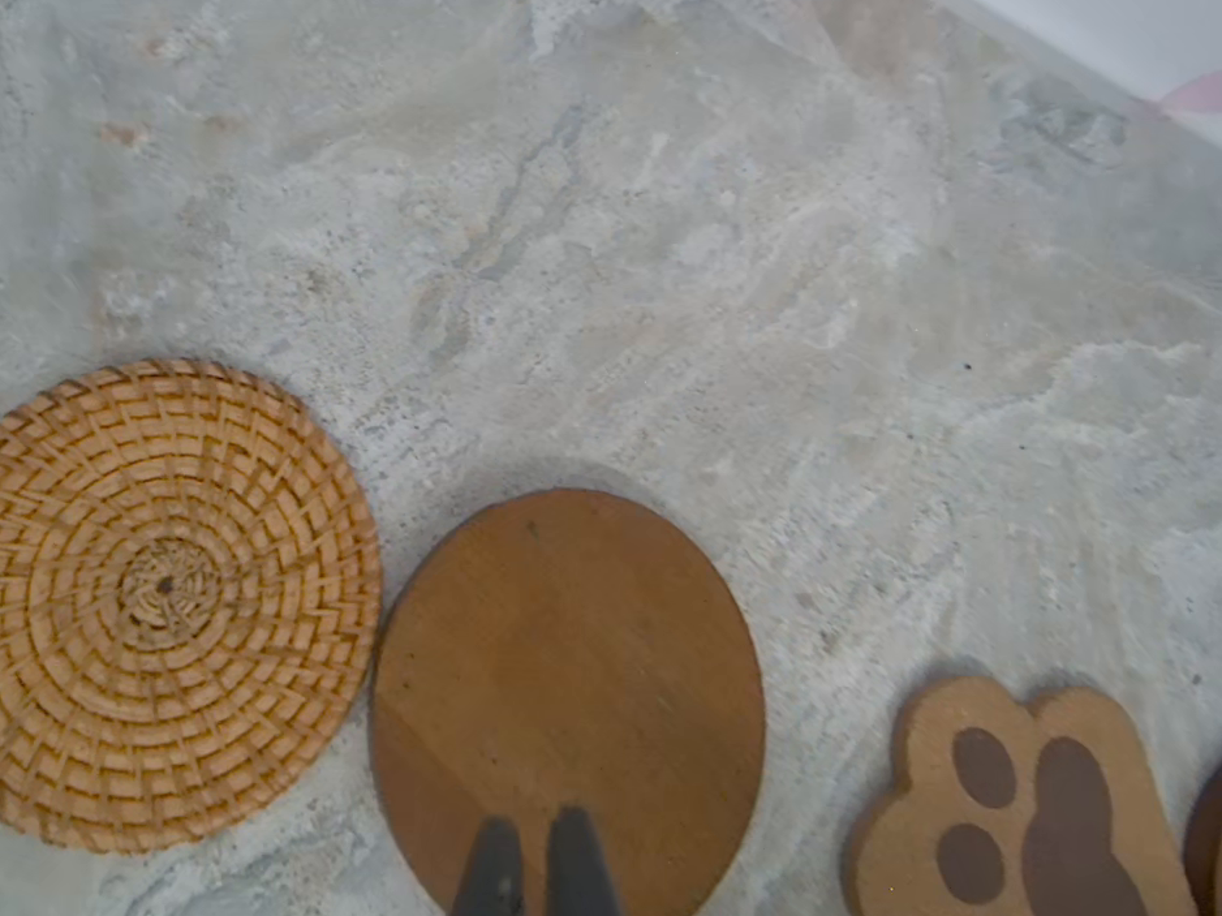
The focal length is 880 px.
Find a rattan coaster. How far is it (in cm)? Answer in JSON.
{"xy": [143, 562], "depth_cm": 20.9}
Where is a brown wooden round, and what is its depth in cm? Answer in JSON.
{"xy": [569, 682], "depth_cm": 22.8}
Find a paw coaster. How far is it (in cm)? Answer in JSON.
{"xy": [1022, 893], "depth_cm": 25.6}
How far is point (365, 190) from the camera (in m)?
0.25
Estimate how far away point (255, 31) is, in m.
0.26
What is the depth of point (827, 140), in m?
0.31
